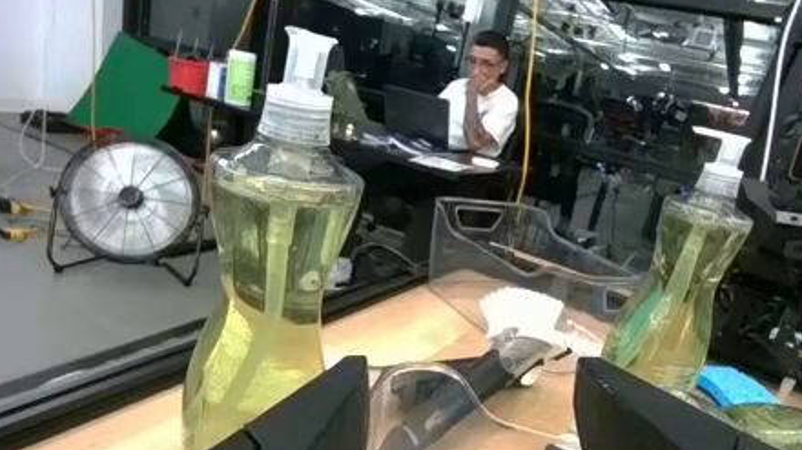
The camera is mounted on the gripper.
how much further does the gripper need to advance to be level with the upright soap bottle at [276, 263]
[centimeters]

Around 12.8 cm.

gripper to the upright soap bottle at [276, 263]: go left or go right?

Left.

